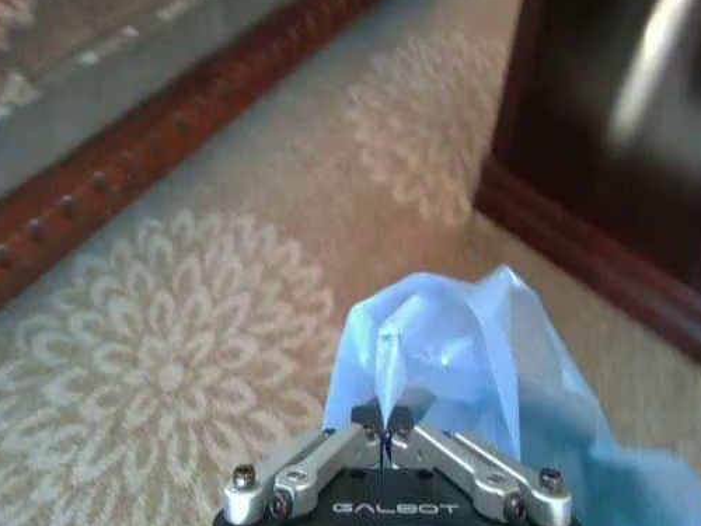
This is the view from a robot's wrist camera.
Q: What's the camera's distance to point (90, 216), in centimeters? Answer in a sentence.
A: Seen from the camera, point (90, 216) lies at a depth of 56.3 cm.
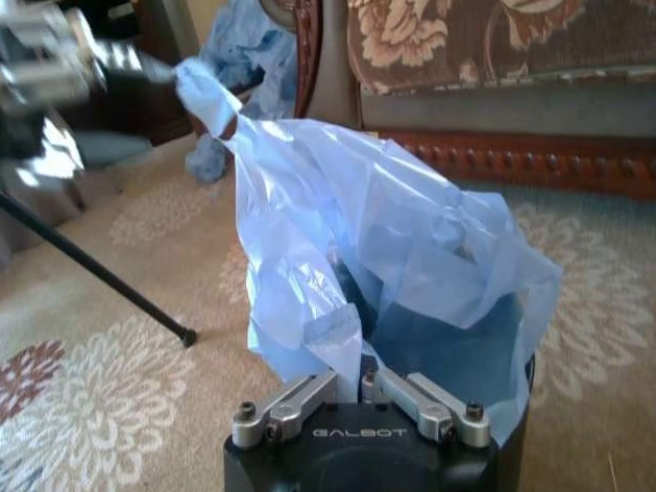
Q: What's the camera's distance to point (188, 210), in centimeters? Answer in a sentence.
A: Seen from the camera, point (188, 210) lies at a depth of 124.1 cm.
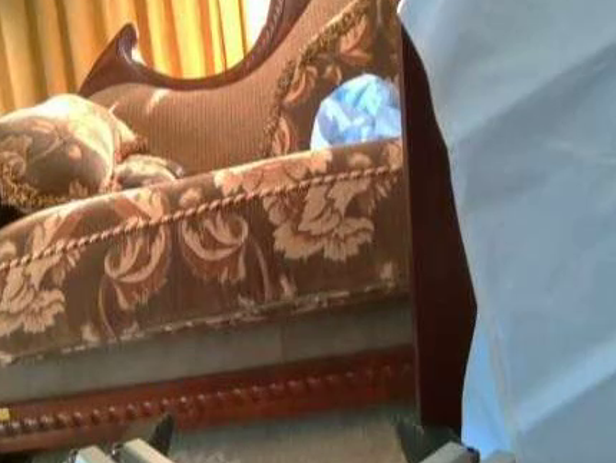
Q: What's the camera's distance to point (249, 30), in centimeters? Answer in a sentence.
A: Seen from the camera, point (249, 30) lies at a depth of 230.6 cm.
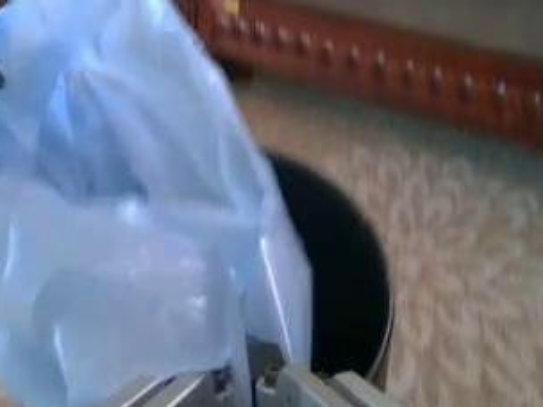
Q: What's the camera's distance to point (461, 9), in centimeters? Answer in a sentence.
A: Seen from the camera, point (461, 9) lies at a depth of 75.3 cm.
